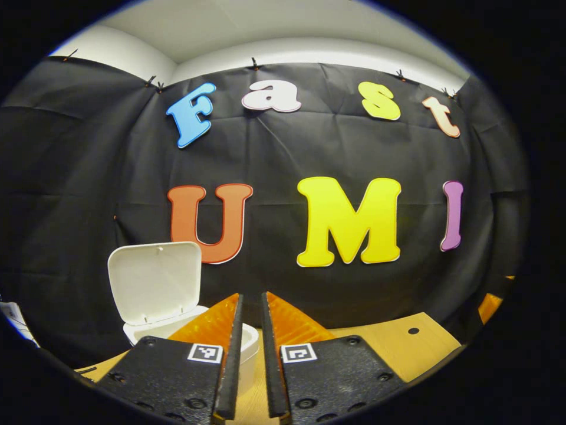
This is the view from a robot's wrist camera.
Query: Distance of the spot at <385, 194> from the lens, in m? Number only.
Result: 0.529
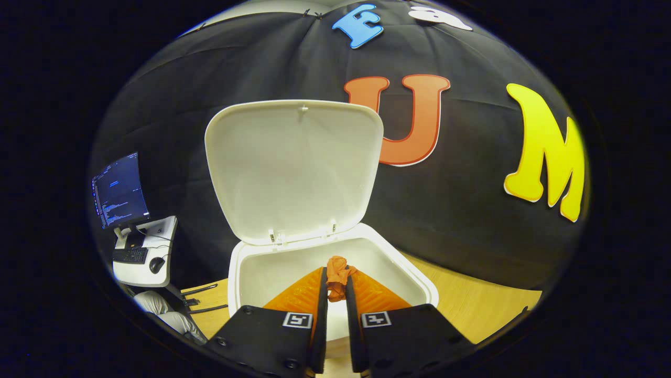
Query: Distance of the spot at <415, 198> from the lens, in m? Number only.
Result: 0.413
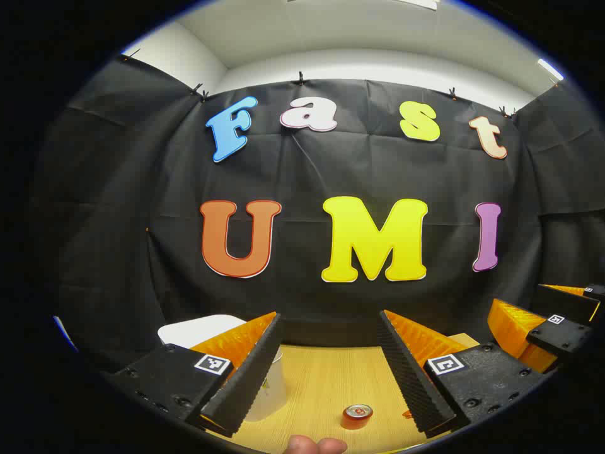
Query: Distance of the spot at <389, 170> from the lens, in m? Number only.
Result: 0.597
